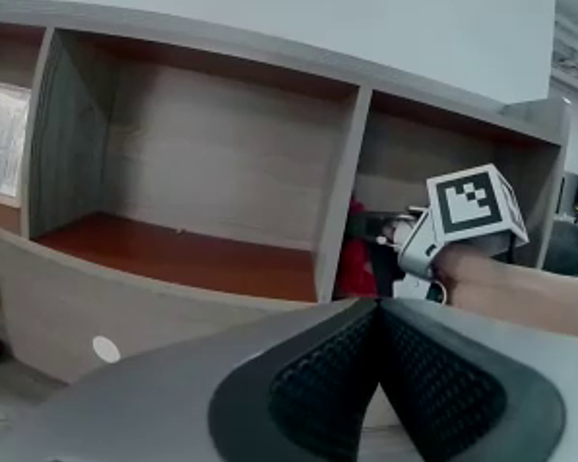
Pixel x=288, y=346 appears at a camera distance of 3in.
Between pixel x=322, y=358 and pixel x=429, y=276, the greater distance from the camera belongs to pixel x=429, y=276.
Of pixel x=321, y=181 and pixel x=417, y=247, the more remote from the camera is pixel x=321, y=181.
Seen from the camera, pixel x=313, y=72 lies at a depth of 9in.
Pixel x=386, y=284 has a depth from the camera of 12in.
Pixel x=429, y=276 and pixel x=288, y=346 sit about 8in from each other.
